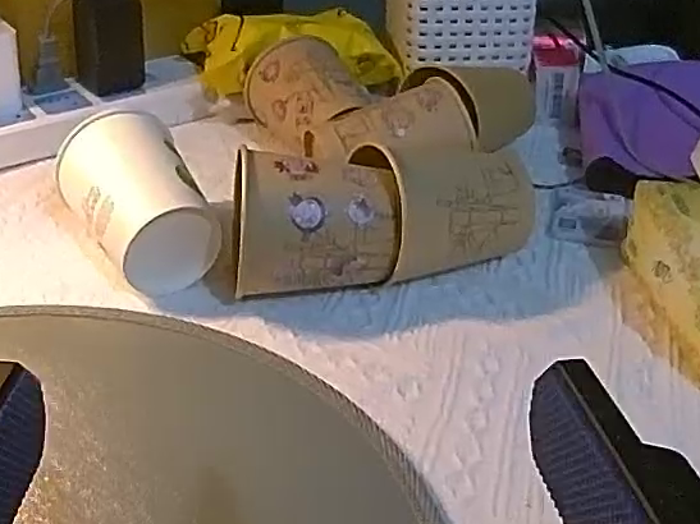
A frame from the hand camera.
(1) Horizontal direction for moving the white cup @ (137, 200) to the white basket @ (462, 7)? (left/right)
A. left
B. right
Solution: B
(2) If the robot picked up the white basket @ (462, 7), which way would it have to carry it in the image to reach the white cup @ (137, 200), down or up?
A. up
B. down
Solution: B
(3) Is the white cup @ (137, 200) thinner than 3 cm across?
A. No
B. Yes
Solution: A
